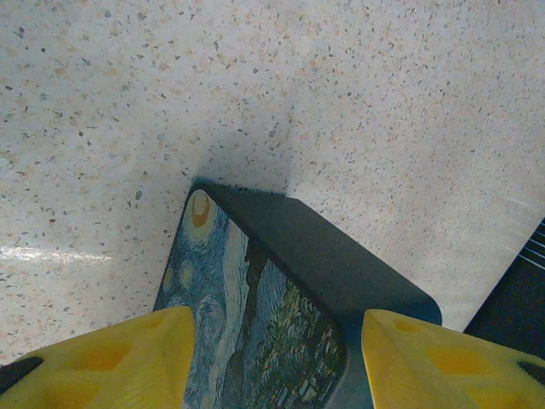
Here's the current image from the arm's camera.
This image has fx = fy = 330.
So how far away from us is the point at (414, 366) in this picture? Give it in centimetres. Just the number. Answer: 6.1
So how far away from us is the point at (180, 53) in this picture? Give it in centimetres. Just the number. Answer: 15.6
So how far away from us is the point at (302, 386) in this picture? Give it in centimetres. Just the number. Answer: 11.4
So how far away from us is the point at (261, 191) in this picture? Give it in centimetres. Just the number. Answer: 22.1
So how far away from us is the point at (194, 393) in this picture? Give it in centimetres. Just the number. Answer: 16.7
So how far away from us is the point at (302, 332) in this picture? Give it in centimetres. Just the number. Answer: 11.6
